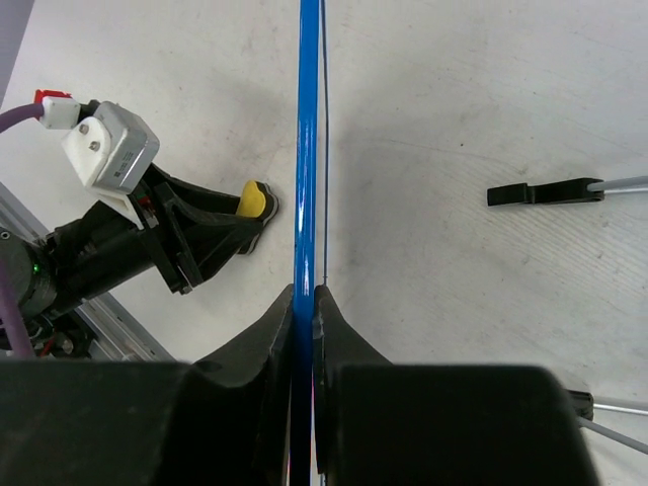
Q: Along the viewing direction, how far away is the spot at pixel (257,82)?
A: About 40.4 centimetres.
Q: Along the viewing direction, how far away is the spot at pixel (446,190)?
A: About 32.2 centimetres.
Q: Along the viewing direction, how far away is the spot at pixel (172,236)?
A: About 28.9 centimetres.
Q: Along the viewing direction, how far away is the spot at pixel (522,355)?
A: About 29.7 centimetres.
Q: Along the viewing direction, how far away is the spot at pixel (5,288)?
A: About 20.4 centimetres.
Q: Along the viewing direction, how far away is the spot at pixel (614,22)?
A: About 27.4 centimetres.
